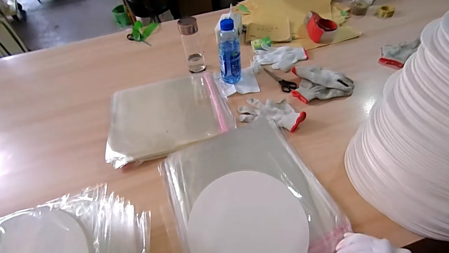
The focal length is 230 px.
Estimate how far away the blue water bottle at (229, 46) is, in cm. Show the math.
Edge pixels: (227, 18), (231, 84)
True size: about 21.4 cm
Size in the image = sqrt((231 - 227)^2 + (84 - 18)^2) = 66 px
Depth = focal length * true size / size in the image = 230 * 21.4 / 66 = 74.6 cm
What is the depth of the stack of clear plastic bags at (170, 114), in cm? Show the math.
Edge pixels: (105, 152), (235, 119)
True size: about 42.4 cm
Size in the image = sqrt((235 - 105)^2 + (152 - 119)^2) = 134 px
Depth = focal length * true size / size in the image = 230 * 42.4 / 134 = 72.8 cm
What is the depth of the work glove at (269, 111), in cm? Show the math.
Edge pixels: (239, 107), (303, 120)
True size: about 19.5 cm
Size in the image = sqrt((303 - 239)^2 + (120 - 107)^2) = 65 px
Depth = focal length * true size / size in the image = 230 * 19.5 / 65 = 69.0 cm
